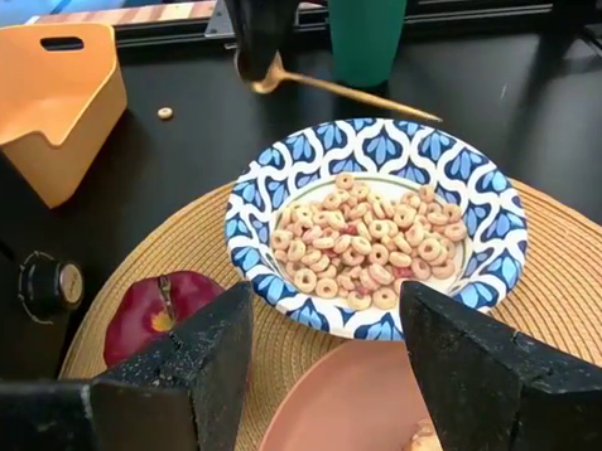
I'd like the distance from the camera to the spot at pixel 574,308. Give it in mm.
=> 247 millimetres
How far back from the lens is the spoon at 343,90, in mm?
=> 422 millimetres
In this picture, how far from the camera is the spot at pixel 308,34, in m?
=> 0.507 metres
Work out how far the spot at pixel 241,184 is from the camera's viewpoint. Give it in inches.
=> 10.9 inches
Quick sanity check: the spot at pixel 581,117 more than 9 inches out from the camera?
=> yes
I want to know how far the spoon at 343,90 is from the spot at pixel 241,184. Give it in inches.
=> 8.0 inches
